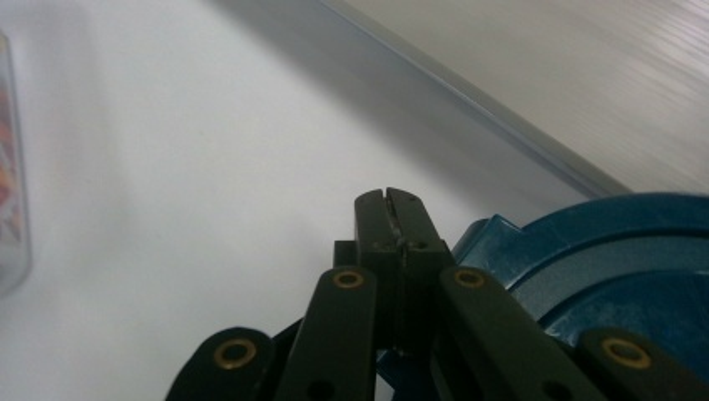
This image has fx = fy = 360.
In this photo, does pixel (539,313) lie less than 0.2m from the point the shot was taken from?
yes
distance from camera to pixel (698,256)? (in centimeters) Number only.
9.3
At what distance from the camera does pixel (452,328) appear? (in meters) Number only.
0.063
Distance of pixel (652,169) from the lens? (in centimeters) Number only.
15.1
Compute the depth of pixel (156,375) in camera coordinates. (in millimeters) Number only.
153
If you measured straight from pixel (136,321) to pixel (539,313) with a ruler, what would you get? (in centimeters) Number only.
16.3
